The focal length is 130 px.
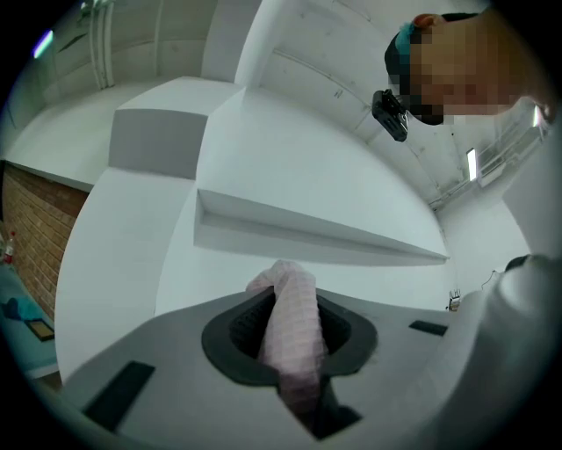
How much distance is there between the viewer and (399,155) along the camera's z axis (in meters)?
1.588

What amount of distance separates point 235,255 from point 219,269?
8.3 centimetres

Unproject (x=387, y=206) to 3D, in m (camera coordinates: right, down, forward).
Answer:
(0.818, -0.134, 0.883)

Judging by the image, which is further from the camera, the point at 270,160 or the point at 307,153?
the point at 307,153

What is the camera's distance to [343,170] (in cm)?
80.8

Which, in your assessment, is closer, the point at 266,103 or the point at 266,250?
the point at 266,250

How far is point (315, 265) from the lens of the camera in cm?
62.1

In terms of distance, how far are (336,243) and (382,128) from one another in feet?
6.073

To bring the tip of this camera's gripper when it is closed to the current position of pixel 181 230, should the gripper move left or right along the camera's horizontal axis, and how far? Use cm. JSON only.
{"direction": "left", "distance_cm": 29.9}

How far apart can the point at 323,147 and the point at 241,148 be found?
59.8 cm

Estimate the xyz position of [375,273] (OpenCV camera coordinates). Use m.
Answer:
(0.631, 0.342, 0.775)

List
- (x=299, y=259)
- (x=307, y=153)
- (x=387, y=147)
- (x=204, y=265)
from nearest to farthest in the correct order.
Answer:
(x=204, y=265), (x=299, y=259), (x=307, y=153), (x=387, y=147)

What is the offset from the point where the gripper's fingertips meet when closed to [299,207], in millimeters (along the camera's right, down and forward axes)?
(52, -116, 397)

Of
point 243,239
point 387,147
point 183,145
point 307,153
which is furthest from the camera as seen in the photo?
point 387,147

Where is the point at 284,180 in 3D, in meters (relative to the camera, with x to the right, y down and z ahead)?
(0.007, -0.182, 0.539)

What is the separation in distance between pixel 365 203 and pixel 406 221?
0.673 m

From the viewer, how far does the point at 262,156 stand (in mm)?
556

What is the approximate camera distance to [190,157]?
1.078ft

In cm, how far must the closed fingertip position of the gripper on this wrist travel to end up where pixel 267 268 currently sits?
44.4

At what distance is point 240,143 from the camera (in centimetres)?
53.7

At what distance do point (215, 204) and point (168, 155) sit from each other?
9.20 inches

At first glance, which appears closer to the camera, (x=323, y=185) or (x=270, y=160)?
(x=270, y=160)

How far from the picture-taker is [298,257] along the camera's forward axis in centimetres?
60.5

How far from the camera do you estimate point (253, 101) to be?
80.8 centimetres

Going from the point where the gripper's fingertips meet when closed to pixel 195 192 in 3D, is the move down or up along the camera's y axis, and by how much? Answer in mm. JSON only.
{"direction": "up", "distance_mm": 157}

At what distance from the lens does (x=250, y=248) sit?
536 millimetres

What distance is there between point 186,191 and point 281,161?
0.422 m
